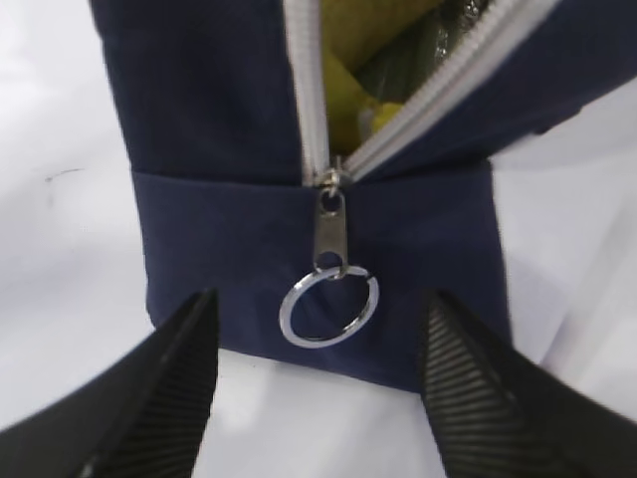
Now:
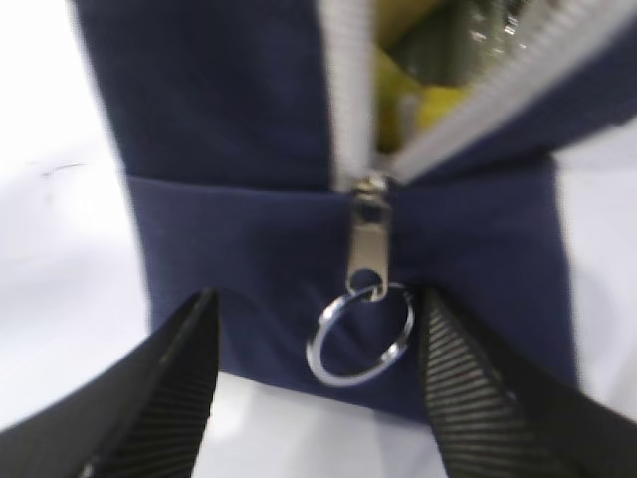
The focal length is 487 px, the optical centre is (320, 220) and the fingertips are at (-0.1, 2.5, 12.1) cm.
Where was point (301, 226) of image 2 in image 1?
[276, 212]
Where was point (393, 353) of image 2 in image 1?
[355, 324]
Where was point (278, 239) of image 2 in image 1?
[258, 223]
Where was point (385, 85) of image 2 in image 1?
[350, 100]
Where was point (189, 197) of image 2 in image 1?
[185, 188]
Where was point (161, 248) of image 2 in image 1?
[162, 234]
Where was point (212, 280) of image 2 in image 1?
[204, 262]
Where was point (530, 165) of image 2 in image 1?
[468, 167]
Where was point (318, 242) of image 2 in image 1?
[291, 226]
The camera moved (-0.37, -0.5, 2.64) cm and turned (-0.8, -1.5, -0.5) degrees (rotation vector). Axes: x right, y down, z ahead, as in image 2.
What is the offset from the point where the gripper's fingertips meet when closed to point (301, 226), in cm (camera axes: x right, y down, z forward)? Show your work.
Match in image 1: (276, 212)
Lens distortion: small
With the camera's turn undone = (276, 212) rotated by (0.8, 1.5, 0.5) degrees = (289, 205)
Parallax in y = 205 - 226 = -21 px
Pixels from centre = 205 - 220 = -15 px
Depth = (focal length × move down - pixels from centre × move ahead) / parallax = (487 × (-0.5) - (-15) × 2.64) / (-21) = (-243.5 - (-39.6)) / (-21) = -203.9 / (-21) = 9.7 cm
Right of the camera = (x - centre x) × depth / focal length = (301 - 320) × 9.7 / 487 = -0.4 cm
Down from the camera = (y - centre y) × depth / focal length = (226 - 220) × 9.7 / 487 = 0.1 cm
From the fingertips = (right, down, depth) - fingertips = (-0.4, 0.1, 9.7) - (-0.1, 2.5, 12.1) = (-0.3, -2.4, -2.4) cm
Between the fingers? no
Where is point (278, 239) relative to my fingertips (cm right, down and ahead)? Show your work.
Match in image 1: (258, 223)
Lens distortion: small
With the camera's turn undone = (258, 223) rotated by (0.8, 1.5, 0.5) degrees = (271, 216)
Parallax in y = 216 - 239 = -23 px
Pixels from centre = 216 - 220 = -4 px
Depth = (focal length × move down - pixels from centre × move ahead) / parallax = (487 × (-0.5) - (-4) × 2.64) / (-23) = (-243.5 - (-10.56)) / (-23) = -232.94 / (-23) = 10.1 cm
Right of the camera = (x - centre x) × depth / focal length = (278 - 320) × 10.1 / 487 = -0.9 cm
Down from the camera = (y - centre y) × depth / focal length = (239 - 220) × 10.1 / 487 = 0.4 cm
From the fingertips = (right, down, depth) - fingertips = (-0.9, 0.4, 10.1) - (-0.1, 2.5, 12.1) = (-0.8, -2.1, -2.0) cm
Between the fingers? no
